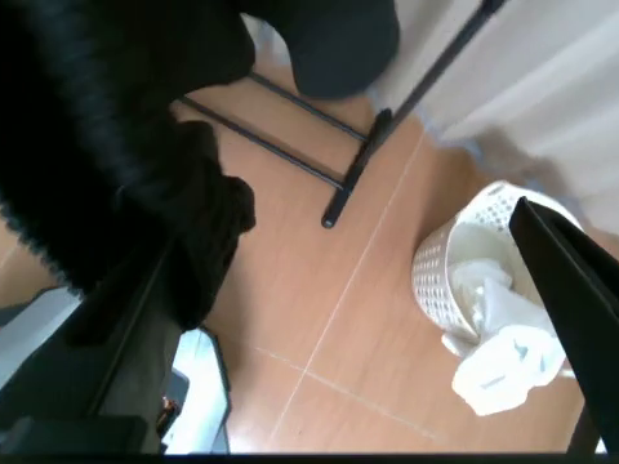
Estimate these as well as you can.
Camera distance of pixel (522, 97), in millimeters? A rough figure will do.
About 951 millimeters
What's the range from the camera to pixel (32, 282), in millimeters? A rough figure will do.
About 1102 millimeters
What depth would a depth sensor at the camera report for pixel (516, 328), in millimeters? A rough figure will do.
About 859 millimeters
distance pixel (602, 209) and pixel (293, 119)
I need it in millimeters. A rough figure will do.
About 979 millimeters
